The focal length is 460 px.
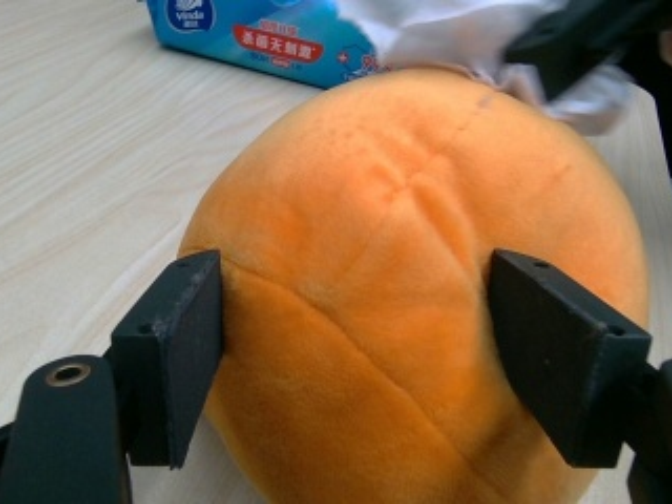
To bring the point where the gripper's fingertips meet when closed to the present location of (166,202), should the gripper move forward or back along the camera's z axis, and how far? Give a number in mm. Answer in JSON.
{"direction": "forward", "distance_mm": 97}

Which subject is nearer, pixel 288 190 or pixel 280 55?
pixel 288 190

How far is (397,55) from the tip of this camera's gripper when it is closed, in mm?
64

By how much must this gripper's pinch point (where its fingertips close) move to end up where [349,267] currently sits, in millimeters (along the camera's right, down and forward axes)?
(-2, -4, -29)

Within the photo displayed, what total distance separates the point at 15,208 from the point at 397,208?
186 mm

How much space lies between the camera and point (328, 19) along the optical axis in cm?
27.6

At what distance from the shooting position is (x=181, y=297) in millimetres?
74

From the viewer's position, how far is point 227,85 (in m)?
0.294

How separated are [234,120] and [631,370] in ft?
0.798

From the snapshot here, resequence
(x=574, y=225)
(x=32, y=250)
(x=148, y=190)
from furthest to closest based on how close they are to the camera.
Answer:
(x=148, y=190), (x=32, y=250), (x=574, y=225)

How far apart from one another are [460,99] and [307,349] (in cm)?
6.2

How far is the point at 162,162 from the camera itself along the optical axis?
229mm

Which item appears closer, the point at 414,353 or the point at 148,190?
the point at 414,353

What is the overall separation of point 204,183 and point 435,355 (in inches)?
6.76

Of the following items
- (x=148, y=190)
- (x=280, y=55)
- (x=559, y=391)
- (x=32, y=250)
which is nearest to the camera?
(x=559, y=391)

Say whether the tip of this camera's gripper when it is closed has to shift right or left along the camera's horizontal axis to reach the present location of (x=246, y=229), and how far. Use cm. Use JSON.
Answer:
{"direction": "left", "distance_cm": 2.3}

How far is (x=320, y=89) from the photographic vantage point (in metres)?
0.309

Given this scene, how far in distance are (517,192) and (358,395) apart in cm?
5.2

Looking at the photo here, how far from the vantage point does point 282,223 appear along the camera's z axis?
89 mm

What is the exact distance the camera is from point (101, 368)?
6.3 centimetres

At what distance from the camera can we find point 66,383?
6.0 cm

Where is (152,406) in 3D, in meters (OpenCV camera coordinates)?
(-0.027, 0.023, 0.066)

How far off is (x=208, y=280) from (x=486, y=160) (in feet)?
0.199

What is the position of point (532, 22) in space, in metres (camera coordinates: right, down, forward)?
(0.052, -0.061, 0.122)

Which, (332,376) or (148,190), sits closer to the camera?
(332,376)

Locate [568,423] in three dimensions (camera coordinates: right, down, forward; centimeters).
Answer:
(3.6, 2.6, 7.2)

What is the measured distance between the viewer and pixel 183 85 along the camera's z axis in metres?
0.286
